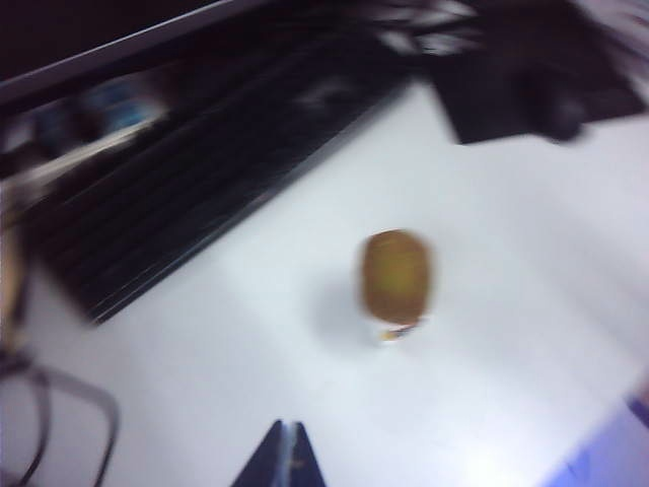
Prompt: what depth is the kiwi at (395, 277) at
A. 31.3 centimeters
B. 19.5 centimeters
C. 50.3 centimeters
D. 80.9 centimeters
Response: A

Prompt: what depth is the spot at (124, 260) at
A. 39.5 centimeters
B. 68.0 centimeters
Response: A

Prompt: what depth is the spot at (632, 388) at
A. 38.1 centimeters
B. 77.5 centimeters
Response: A

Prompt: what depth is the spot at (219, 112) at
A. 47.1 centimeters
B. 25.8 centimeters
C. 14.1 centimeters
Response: A

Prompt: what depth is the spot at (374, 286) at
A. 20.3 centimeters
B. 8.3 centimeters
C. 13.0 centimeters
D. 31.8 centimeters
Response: D

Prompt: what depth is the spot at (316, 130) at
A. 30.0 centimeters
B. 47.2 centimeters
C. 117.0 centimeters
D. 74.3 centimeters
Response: B

